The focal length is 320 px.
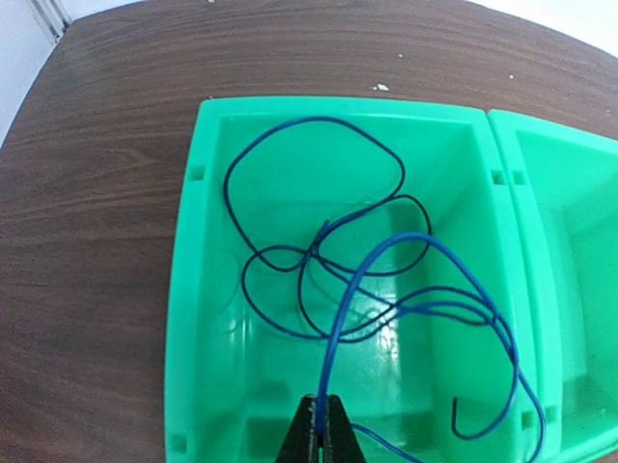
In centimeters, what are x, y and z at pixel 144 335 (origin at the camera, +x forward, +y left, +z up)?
(16.1, 9.8, -5.3)

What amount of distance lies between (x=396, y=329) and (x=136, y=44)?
0.329m

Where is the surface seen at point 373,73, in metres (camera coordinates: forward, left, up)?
(0.228, -0.044, 0.131)

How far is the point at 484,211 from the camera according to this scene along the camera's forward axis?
113mm

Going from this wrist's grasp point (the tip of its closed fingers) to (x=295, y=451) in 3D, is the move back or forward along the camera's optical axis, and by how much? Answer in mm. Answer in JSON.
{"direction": "back", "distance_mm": 31}

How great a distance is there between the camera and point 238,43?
0.237 metres

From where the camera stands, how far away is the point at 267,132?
0.400ft

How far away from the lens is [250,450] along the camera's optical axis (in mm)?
143

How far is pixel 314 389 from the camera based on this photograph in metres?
0.156

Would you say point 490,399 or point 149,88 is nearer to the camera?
point 490,399

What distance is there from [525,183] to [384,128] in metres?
0.061

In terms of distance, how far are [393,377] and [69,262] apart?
0.213m

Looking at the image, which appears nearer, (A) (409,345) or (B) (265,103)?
(B) (265,103)

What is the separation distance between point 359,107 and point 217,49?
7.49 inches

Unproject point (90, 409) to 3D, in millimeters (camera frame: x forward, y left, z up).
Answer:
(144, 136, -101)

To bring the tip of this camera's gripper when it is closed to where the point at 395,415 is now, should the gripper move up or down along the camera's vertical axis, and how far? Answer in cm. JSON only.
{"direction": "down", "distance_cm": 3.8}

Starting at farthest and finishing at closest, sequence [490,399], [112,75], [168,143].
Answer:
[112,75] > [168,143] > [490,399]

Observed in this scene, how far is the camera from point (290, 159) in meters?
0.142

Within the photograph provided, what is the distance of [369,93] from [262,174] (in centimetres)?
12.3

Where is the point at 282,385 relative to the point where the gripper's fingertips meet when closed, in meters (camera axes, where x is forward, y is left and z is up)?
(0.063, 0.019, -0.021)

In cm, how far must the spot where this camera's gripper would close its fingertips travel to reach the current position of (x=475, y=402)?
6.7

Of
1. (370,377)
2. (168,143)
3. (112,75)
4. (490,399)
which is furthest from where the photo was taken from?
(112,75)

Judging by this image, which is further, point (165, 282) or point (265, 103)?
point (165, 282)

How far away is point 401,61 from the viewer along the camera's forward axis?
235mm

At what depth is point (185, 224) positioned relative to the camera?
100mm

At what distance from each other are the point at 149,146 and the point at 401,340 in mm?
205

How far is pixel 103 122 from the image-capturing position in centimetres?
20.9
